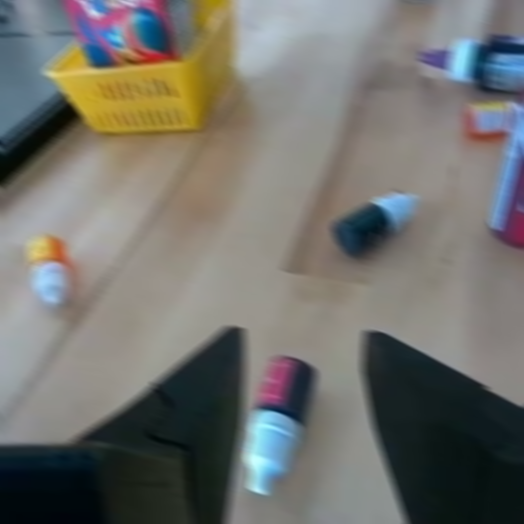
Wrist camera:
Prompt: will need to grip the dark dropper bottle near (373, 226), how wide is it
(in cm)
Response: 1.8 cm

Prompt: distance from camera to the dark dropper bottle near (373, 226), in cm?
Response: 22.6 cm

